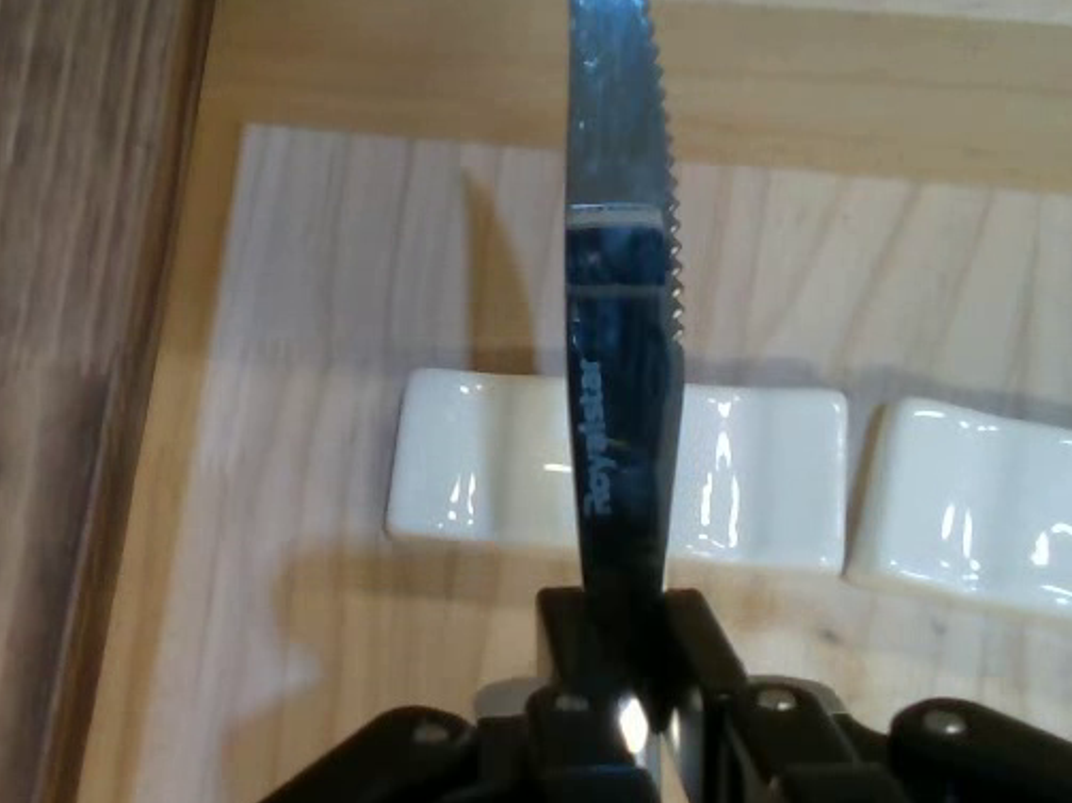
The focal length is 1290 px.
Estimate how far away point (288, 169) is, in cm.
34.6
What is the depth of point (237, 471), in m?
0.34
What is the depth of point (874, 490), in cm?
29.7
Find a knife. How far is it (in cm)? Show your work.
Pixel: (627, 365)
Opposite edges: (565, 284), (678, 281)
Size in the image = √((678 - 565)² + (284 - 281)²) = 113 px
Actual size ≈ 1.5 cm
Depth = focal length × actual size / size in the image = 1290 × 1.5 / 113 = 17.1 cm
